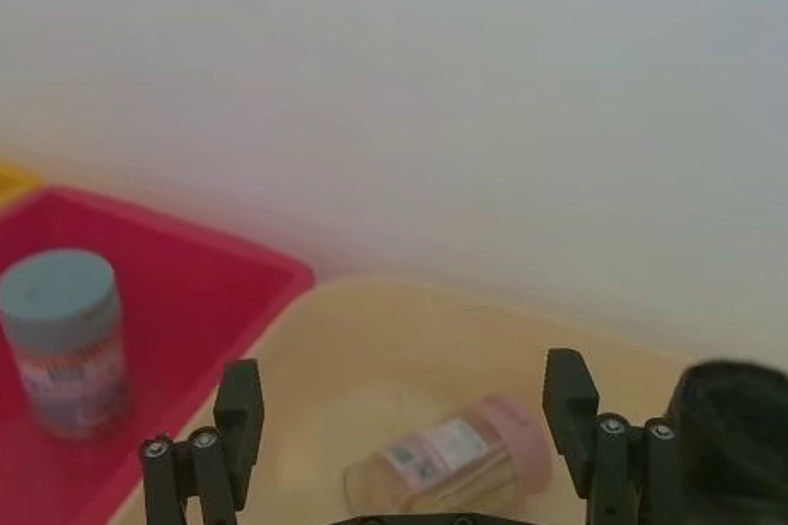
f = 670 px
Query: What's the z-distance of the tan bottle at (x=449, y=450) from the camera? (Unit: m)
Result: 0.24
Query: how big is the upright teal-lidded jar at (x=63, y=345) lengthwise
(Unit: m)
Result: 0.09
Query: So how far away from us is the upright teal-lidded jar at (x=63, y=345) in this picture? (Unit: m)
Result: 0.28
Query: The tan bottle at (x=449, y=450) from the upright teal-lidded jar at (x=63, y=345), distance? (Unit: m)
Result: 0.17
